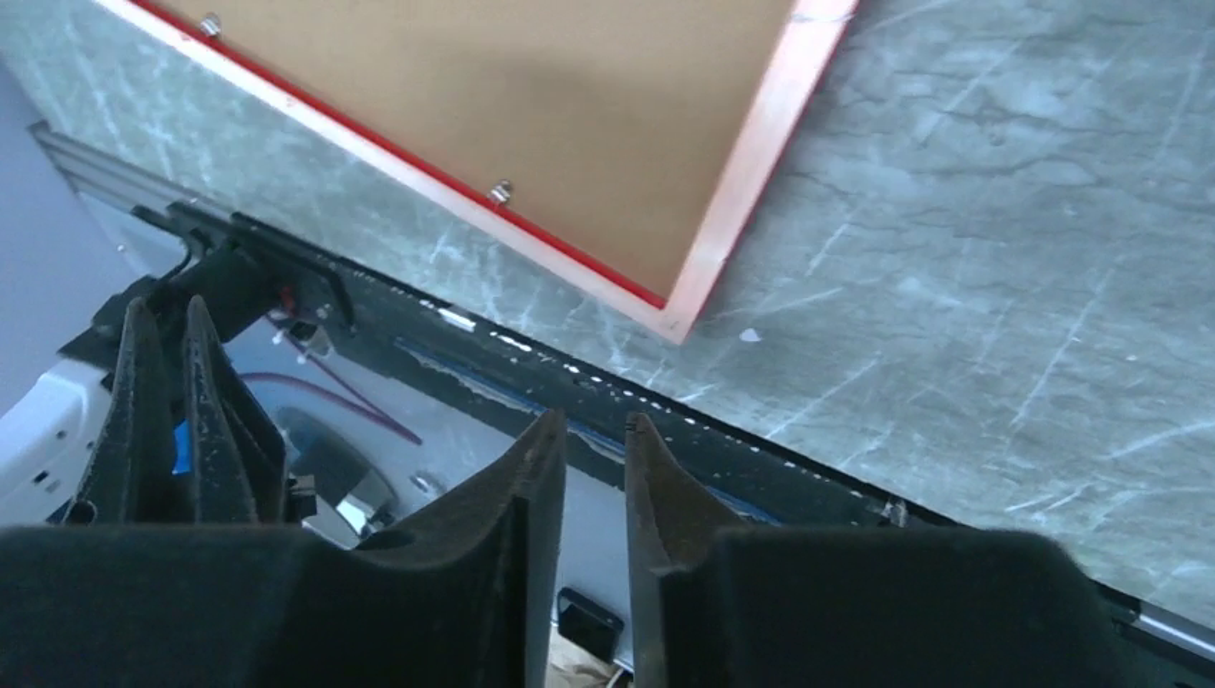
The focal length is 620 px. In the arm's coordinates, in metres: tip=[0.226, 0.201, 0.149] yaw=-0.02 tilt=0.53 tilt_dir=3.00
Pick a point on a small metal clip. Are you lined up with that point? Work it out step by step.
Small metal clip: at (499, 194)
Going straight down, the gripper lands at: (793, 158)
Offset right in the image ≈ -0.139 m
Offset up in the image ≈ -0.054 m
Image right, in the arm's axes = (cos(yaw), sin(yaw)) = (cos(-0.02), sin(-0.02)) = (1.000, -0.020)
Image up, in the arm's axes = (-sin(yaw), cos(yaw)) = (0.020, 1.000)
Move = offset right × image right + offset up × image up = -0.139 × (1.000, -0.020) + (-0.054) × (0.020, 1.000) = (-0.140, -0.051) m
Target = tip + move = (0.226, 0.201) + (-0.140, -0.051) = (0.086, 0.150) m
Distance to move = √((-0.140)² + (-0.051)²) = 0.149 m
Lined up (within 0.02 m)? 0.149 ≥ 0.02, so no
